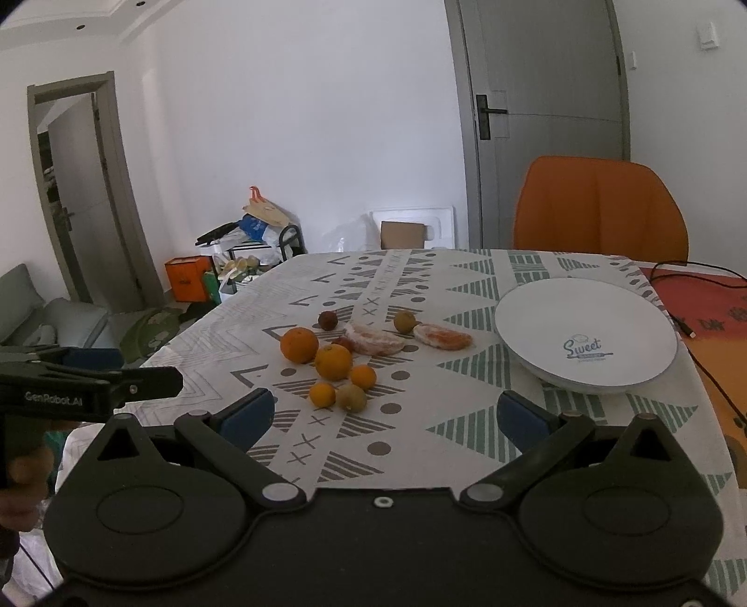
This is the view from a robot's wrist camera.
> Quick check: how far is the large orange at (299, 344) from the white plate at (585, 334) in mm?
~317 millimetres
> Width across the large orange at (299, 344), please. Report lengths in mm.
~44 millimetres
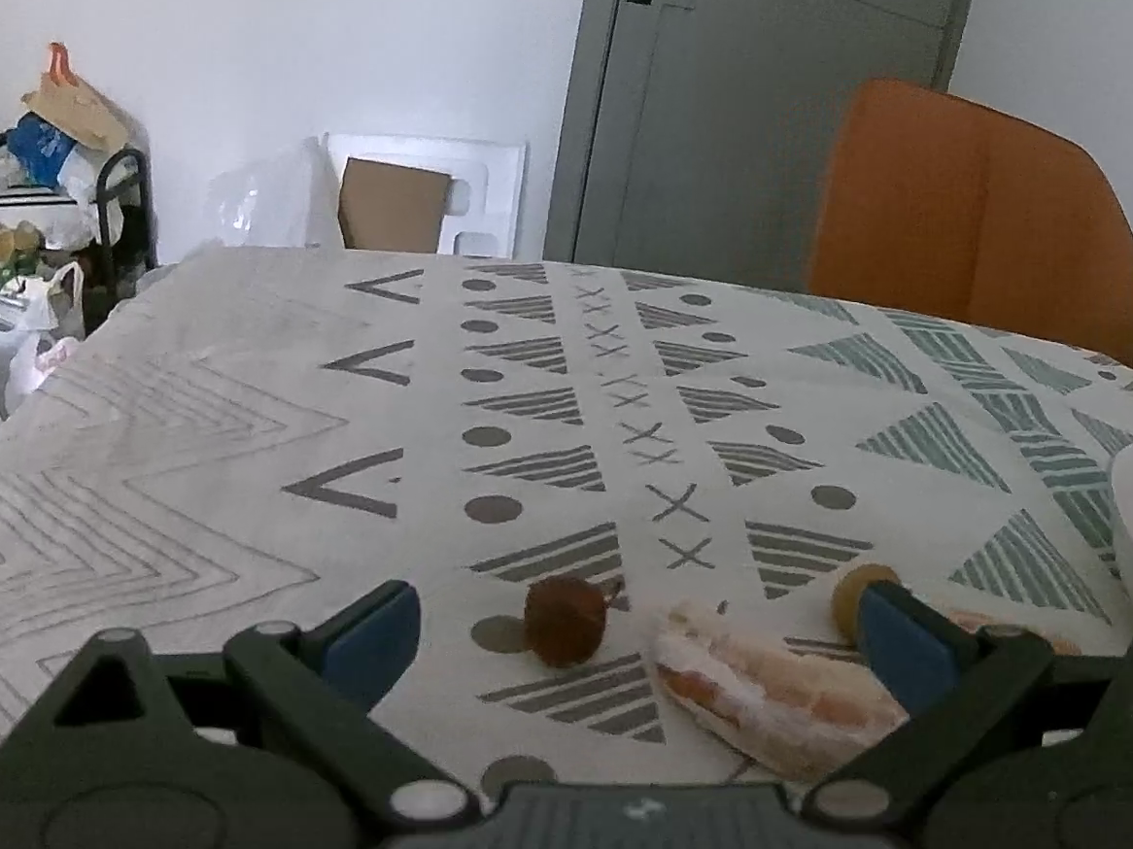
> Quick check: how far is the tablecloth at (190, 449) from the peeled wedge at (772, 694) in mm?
~215 millimetres
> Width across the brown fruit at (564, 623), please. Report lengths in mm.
~22 millimetres
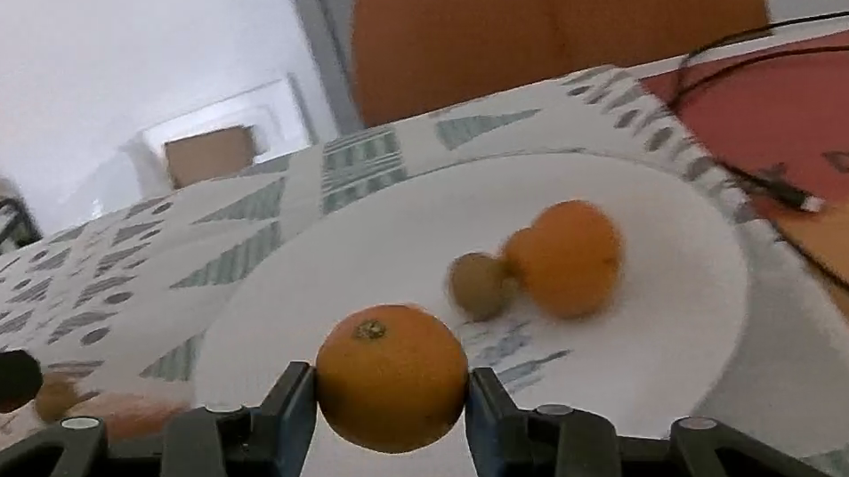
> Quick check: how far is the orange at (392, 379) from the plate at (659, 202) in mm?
~167 millimetres
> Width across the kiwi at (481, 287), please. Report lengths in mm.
~26 millimetres
